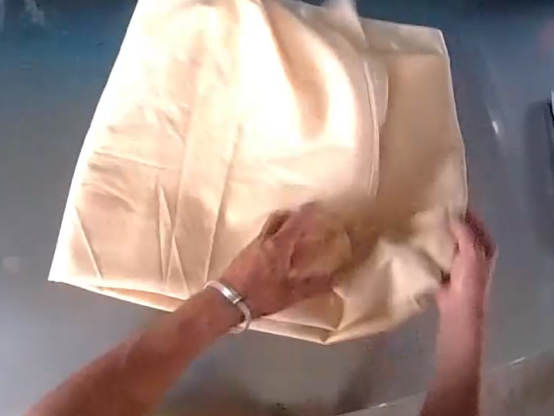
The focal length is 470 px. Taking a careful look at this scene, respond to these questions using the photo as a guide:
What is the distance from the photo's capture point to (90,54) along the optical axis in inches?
21.95

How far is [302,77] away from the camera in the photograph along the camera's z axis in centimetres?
52.2

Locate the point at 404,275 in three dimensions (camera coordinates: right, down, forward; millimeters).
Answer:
(137, 70, 485)

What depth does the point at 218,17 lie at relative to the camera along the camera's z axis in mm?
488

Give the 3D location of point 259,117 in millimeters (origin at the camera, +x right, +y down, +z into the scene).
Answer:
(-18, -101, 521)

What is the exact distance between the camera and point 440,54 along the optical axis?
2.226ft

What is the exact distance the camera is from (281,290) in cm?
43.7

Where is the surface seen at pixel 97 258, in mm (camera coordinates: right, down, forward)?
(-189, 54, 473)

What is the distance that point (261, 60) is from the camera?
502mm

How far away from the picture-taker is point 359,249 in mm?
551

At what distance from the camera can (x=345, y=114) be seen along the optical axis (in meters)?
0.530

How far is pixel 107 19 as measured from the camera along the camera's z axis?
1.902 feet
